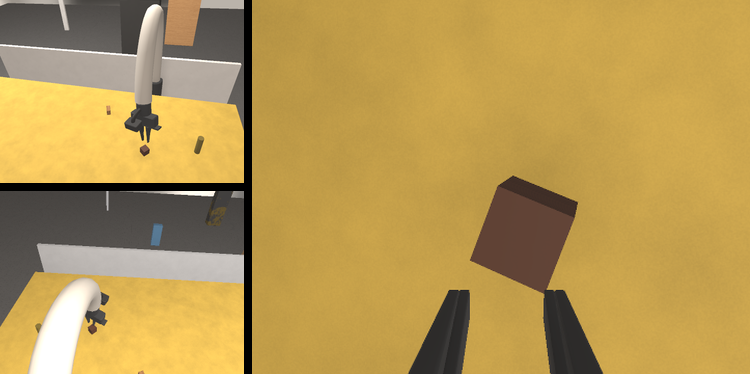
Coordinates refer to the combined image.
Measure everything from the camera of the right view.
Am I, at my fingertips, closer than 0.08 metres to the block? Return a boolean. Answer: true
